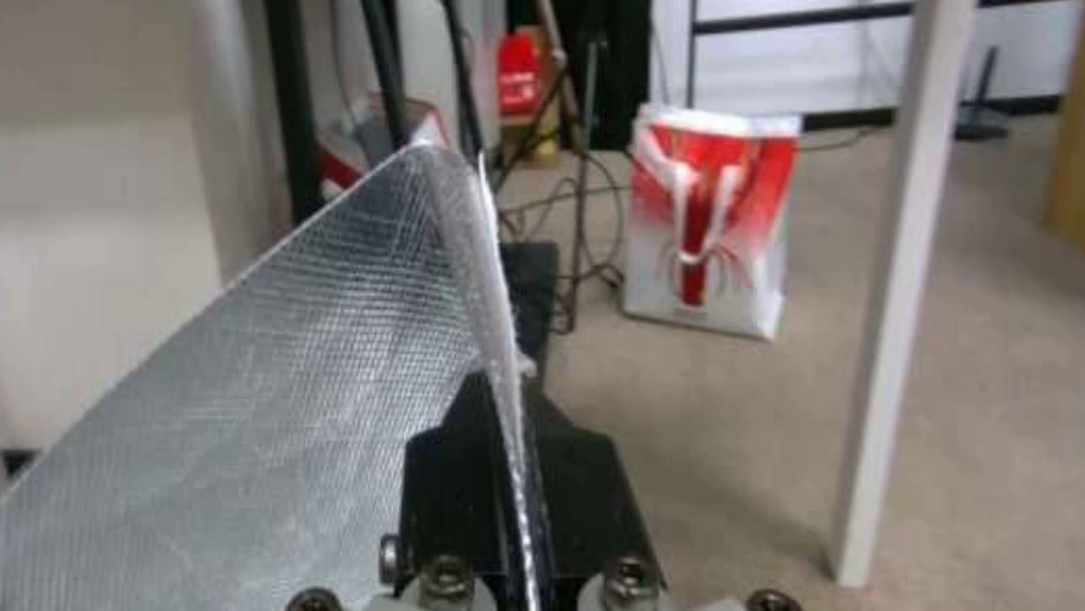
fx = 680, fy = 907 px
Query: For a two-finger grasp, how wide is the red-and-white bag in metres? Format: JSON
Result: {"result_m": 0.28}
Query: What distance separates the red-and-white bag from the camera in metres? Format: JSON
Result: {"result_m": 1.29}
